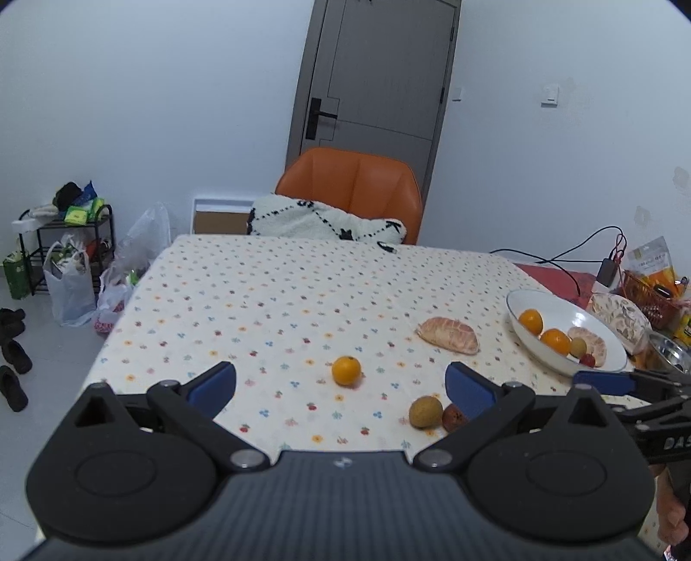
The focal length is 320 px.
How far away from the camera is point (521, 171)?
3.867ft

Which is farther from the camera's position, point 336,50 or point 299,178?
point 336,50

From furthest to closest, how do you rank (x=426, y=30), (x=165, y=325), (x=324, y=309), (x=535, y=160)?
(x=426, y=30) > (x=535, y=160) > (x=324, y=309) > (x=165, y=325)

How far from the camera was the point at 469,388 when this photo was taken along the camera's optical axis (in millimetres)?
111

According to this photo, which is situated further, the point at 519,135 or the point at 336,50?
the point at 336,50

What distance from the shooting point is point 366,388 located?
27.2 centimetres

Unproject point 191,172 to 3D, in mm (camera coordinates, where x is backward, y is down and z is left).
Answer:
(-1523, -625, 813)

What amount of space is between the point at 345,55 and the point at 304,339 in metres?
1.716

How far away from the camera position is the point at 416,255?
61.6cm

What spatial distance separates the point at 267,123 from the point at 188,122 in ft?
1.427

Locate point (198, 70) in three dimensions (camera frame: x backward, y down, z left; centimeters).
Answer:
(-126.7, -114.1, 75.2)

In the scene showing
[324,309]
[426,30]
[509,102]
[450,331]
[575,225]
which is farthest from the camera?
[426,30]

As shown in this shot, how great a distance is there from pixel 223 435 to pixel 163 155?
1.816m

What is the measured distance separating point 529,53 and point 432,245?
1.251 meters

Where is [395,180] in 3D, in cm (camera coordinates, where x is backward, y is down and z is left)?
(-100.8, -35.7, -17.4)

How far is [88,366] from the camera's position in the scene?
1.063 metres

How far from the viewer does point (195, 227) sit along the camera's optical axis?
1.563 m

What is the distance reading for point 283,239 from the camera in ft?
1.883

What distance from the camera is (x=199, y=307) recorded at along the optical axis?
33.7cm

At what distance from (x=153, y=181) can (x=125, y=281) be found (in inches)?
22.27

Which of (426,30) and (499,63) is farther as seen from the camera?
(426,30)

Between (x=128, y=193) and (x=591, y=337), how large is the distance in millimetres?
2001

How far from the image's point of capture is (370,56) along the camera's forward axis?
4.742ft
